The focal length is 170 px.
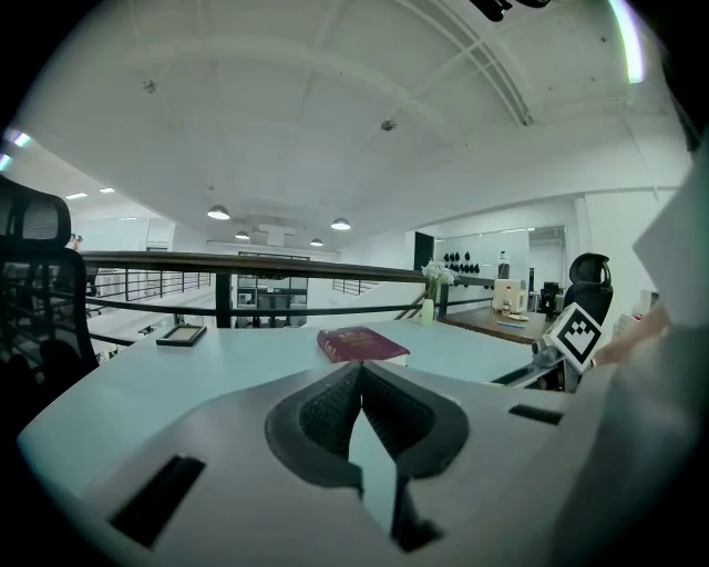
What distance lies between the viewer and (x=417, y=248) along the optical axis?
4.307 metres

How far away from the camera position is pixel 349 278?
2.671 ft

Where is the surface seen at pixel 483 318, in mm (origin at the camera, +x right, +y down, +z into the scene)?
(839, 249, 948)

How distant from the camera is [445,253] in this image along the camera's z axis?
4.654m

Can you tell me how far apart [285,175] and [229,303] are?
152.60 inches

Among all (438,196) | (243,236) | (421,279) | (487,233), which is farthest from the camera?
(243,236)

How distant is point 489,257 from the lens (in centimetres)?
365.7

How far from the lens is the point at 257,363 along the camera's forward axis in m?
0.327

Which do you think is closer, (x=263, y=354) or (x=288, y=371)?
(x=288, y=371)

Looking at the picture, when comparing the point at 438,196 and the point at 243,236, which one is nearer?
the point at 438,196

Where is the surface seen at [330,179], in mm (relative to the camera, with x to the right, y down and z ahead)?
(-637, -2413, 3603)

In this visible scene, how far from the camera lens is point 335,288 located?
6.989 m

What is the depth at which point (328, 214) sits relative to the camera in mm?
5127

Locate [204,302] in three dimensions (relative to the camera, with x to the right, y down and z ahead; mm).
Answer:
(-4927, 703, 4262)

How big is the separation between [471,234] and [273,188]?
5373 millimetres

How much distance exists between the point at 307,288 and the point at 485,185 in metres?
6.693

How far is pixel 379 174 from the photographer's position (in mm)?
3436

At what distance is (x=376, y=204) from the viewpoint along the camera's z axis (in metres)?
4.219

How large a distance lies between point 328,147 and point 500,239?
175.64 inches

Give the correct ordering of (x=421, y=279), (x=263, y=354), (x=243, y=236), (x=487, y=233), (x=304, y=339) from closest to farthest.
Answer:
(x=263, y=354), (x=304, y=339), (x=421, y=279), (x=487, y=233), (x=243, y=236)

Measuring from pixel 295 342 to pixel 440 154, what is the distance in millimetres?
3919

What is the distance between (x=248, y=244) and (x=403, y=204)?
5.286 meters

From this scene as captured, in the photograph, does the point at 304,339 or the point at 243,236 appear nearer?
the point at 304,339
